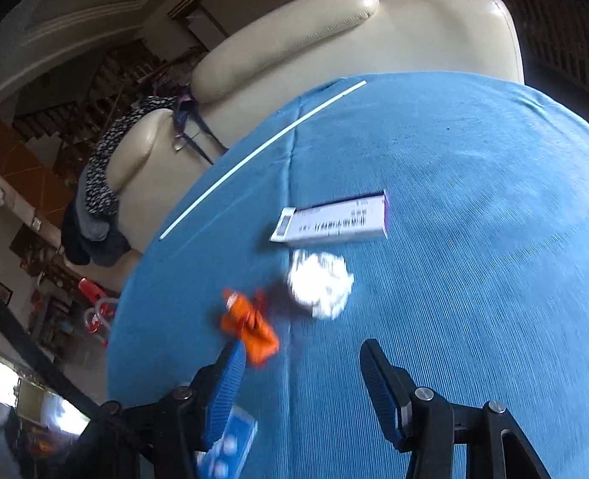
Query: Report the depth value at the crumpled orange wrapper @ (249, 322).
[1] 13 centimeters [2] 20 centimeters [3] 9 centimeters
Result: [2]
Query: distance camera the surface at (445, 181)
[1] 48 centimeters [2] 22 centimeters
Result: [2]
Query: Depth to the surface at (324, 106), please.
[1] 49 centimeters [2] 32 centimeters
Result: [1]
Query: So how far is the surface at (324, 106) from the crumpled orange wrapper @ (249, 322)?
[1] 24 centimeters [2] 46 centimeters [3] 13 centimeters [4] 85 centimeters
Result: [2]
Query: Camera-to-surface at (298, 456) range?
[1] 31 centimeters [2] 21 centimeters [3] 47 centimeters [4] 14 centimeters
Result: [4]
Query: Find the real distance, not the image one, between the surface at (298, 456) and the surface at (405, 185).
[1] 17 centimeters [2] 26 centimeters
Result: [2]
